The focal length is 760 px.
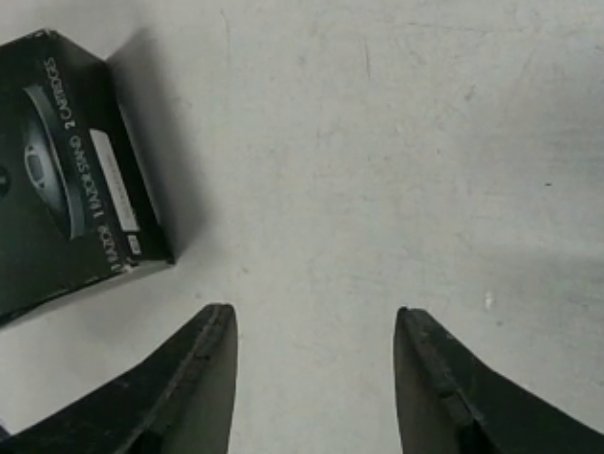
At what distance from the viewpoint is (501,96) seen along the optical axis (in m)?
0.17

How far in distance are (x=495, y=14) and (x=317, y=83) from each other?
0.07 m

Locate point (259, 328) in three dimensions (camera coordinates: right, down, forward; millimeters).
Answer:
(-15, 37, 276)

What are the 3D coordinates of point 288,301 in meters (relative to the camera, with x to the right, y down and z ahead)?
(-0.004, 0.025, 0.257)

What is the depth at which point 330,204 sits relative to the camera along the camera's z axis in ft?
0.75

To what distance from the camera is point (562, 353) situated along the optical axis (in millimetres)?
173

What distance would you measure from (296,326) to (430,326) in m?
0.13

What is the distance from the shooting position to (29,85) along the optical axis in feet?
0.90

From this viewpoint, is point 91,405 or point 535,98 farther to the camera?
point 535,98

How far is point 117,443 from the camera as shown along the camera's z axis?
80mm

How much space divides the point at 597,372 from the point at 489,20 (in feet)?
0.27

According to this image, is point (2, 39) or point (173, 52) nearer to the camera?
point (173, 52)

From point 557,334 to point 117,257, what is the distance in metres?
0.16

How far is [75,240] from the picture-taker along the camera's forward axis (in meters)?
0.27

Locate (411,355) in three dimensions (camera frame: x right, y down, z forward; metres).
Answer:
(0.017, 0.020, 0.116)

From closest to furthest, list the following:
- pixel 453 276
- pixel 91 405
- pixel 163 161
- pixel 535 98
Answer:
pixel 91 405
pixel 535 98
pixel 453 276
pixel 163 161

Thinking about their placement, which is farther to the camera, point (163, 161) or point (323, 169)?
point (163, 161)

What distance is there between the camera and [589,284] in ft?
0.54

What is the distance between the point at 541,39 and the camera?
159 mm

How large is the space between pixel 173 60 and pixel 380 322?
131 millimetres

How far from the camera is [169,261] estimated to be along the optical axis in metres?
0.31

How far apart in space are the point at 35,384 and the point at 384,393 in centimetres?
37.9

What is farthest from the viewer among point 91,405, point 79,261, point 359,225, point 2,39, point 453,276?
point 2,39
